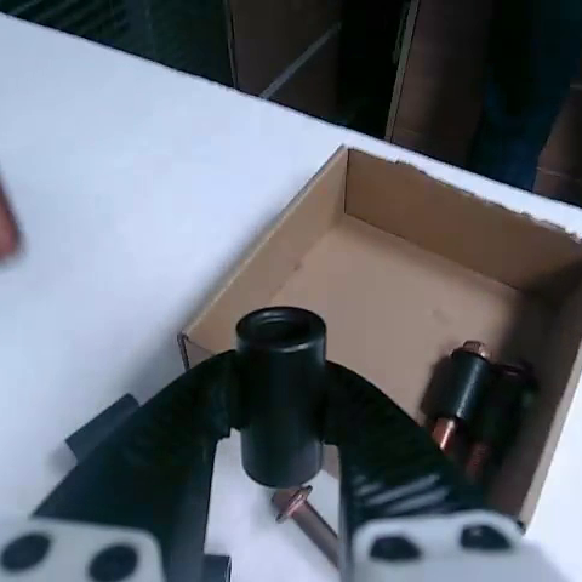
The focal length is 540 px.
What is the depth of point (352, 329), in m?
0.30
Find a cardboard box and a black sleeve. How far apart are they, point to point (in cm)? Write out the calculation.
Cardboard box: pixel (472, 243), depth ≈ 31.8 cm
Black sleeve: pixel (280, 387), depth ≈ 12.4 cm
Difference in the image plane ≈ 11.6 cm
Depth difference = 31.8 - 12.4 = 19.4 cm
Total distance = sqrt(difference in the image plane^2 + depth difference^2) = sqrt(11.6^2 + 19.4^2) = 22.6 cm
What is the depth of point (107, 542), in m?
0.08
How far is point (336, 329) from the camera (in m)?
0.30
